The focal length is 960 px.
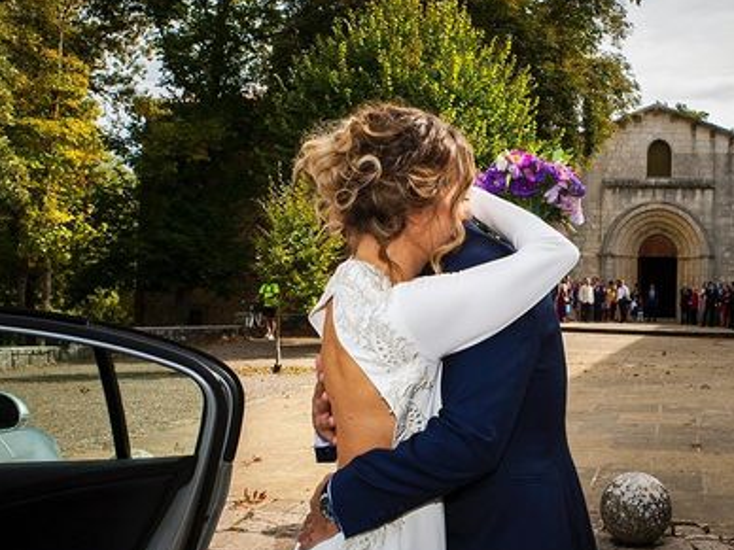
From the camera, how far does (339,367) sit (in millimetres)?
1916

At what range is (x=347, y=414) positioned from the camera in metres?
1.93

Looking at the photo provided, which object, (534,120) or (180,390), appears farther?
(534,120)

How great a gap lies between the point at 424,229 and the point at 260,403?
35.6ft

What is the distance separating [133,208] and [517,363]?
29960 mm

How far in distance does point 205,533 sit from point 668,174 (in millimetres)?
43354

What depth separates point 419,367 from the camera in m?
1.88

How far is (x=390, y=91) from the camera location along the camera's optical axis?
21.3 meters

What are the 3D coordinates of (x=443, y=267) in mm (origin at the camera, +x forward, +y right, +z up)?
(2002, 161, 16)

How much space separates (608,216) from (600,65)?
13578mm

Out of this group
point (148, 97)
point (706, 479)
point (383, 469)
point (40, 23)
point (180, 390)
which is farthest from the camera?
point (148, 97)

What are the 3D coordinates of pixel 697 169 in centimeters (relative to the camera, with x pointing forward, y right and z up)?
(4256, 1510, 484)

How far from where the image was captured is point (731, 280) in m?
41.3

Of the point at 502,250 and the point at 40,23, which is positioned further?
the point at 40,23

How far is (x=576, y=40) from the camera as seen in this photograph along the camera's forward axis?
1143 inches

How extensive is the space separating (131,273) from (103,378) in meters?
28.9

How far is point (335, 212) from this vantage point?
195 centimetres

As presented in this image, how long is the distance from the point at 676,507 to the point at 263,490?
2926 mm

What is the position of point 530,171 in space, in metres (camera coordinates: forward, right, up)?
(3.42, 0.59, 0.38)

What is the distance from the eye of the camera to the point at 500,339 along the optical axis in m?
1.83

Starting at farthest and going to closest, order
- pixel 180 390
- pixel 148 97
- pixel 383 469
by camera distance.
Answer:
pixel 148 97 > pixel 180 390 > pixel 383 469

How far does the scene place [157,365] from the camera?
247cm
